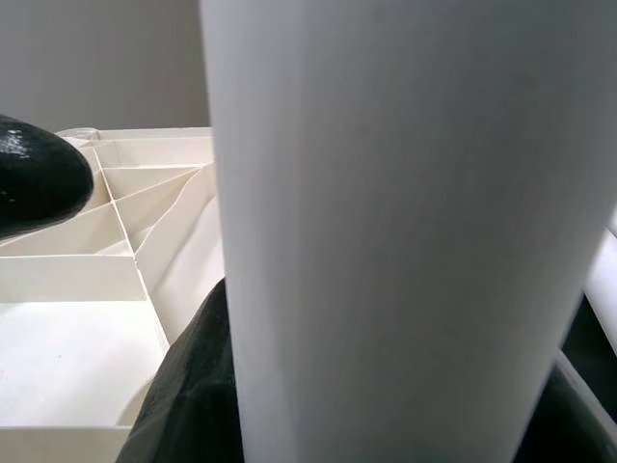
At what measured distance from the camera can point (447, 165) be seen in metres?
0.047

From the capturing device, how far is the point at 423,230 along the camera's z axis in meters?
0.050

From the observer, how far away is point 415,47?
1.68 inches

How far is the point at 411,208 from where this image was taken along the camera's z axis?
49 mm

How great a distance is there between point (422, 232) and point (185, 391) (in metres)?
0.041

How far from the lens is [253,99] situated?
0.163 feet

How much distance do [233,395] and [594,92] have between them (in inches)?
2.47

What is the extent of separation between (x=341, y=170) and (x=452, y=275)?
0.81 inches

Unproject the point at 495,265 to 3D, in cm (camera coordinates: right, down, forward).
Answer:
(2.5, 0.5, 5.2)

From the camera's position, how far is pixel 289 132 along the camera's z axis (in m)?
0.049

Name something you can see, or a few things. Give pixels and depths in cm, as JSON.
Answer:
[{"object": "leg", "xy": [405, 232], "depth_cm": 5.0}]

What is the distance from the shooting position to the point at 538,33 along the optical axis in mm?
42

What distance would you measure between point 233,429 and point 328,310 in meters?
0.026

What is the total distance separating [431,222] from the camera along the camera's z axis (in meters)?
0.049

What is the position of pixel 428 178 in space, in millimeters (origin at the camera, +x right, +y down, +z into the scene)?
(15, -6, 47)
